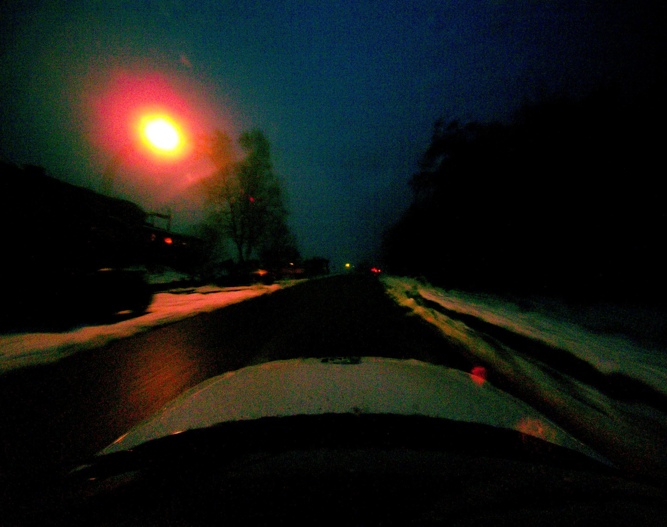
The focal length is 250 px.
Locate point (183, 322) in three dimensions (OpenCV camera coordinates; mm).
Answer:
(-4332, 1651, 6973)

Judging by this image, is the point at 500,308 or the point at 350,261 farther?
the point at 350,261

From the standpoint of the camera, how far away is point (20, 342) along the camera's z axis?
4844 mm

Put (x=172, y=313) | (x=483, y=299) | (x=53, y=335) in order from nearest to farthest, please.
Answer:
(x=53, y=335)
(x=172, y=313)
(x=483, y=299)

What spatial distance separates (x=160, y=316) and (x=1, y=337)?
289 centimetres

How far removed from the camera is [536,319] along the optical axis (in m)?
5.57

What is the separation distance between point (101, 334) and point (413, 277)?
20.0m

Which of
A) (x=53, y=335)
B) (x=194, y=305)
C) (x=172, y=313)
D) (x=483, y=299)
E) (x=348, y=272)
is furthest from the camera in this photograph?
(x=348, y=272)

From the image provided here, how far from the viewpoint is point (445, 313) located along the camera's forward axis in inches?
256

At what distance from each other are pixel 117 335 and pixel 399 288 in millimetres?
12114

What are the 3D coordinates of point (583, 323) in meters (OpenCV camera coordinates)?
(5.92, 1.45, 6.02)

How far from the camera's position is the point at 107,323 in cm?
634

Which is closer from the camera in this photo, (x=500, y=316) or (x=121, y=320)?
(x=500, y=316)

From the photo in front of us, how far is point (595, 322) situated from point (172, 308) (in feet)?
42.4

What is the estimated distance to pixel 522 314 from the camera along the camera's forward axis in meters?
6.09

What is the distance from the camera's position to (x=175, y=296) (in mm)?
13379

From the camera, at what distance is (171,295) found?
13.7m

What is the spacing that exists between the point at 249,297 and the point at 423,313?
799cm

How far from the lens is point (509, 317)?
223 inches

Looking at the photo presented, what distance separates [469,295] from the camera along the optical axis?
38.7 ft

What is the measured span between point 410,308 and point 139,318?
8001 millimetres

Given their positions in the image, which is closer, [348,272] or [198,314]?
[198,314]

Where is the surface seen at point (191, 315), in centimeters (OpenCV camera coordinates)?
(-447, 159, 758)
